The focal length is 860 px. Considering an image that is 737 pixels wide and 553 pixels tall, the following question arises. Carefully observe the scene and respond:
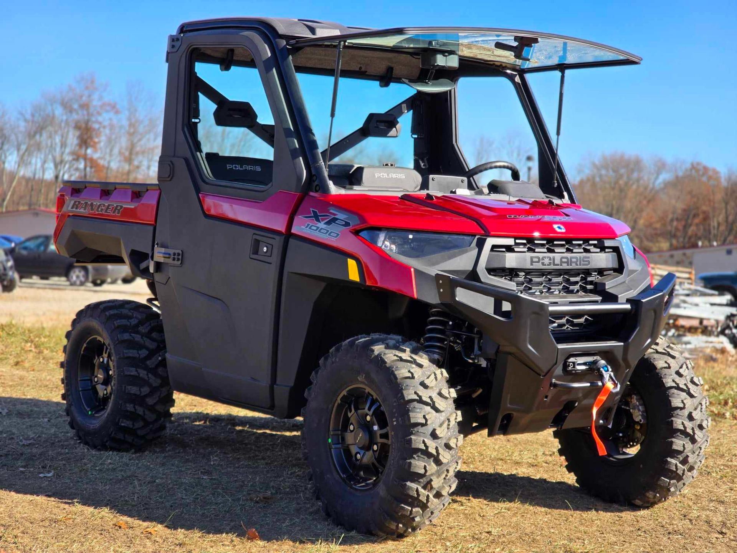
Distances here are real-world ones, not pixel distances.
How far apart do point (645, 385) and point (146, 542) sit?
2947 mm

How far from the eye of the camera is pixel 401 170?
17.3 feet

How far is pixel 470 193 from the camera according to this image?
5355mm

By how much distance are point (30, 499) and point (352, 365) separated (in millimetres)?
2097

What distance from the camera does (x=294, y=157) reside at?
4.82 metres

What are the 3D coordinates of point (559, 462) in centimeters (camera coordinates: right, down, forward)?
(142, 139, 644)

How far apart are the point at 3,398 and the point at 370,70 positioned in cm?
503

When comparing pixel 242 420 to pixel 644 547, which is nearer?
pixel 644 547

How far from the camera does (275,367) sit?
4.99 metres

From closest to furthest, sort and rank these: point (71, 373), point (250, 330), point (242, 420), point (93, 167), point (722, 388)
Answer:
point (250, 330)
point (71, 373)
point (242, 420)
point (722, 388)
point (93, 167)

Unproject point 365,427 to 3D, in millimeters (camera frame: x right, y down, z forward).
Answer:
(-17, 798, 4543)

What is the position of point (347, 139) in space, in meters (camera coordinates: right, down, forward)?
(-0.13, -0.86, 5.43)

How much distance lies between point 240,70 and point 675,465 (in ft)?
11.6

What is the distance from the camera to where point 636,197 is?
78.6 m

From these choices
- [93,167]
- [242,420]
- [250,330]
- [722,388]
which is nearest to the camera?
[250,330]

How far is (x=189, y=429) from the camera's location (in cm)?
725

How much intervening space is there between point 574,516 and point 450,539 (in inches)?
37.2

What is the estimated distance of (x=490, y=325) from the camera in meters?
4.21

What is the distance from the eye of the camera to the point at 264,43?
16.5 feet

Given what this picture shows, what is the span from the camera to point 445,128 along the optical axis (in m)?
6.13

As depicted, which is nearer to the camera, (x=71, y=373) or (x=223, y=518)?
(x=223, y=518)

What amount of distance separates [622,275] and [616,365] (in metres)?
0.54

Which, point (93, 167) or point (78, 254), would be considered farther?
point (93, 167)
